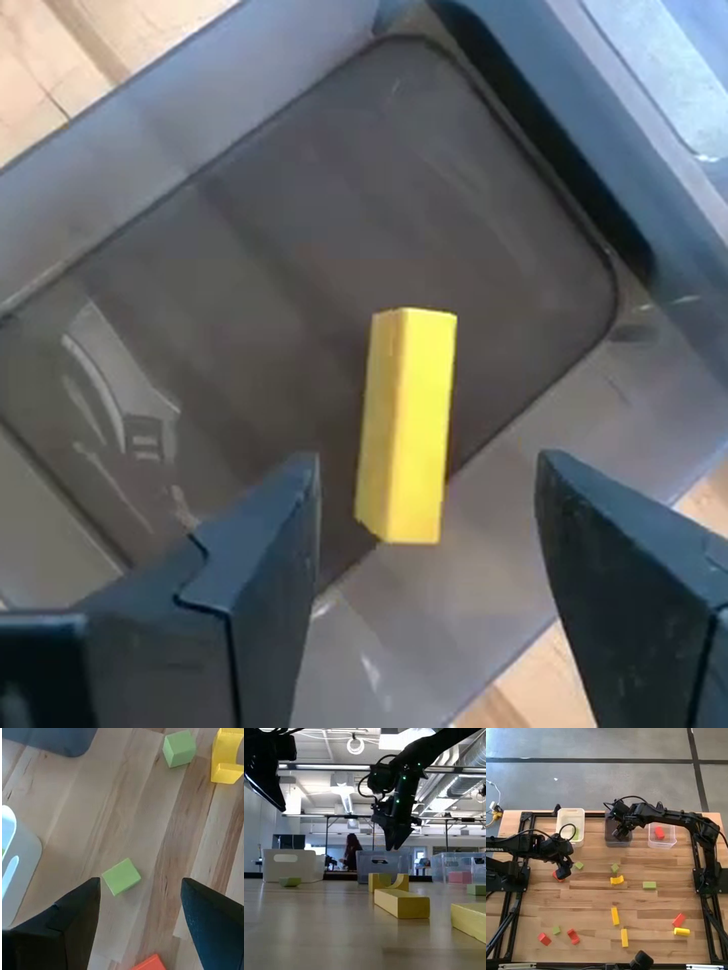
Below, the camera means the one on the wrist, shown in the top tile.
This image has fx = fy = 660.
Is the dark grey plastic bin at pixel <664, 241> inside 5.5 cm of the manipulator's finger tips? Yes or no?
no
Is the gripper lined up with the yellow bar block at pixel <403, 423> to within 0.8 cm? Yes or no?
no
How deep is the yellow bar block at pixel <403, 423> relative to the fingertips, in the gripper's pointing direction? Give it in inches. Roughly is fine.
2 in ahead.
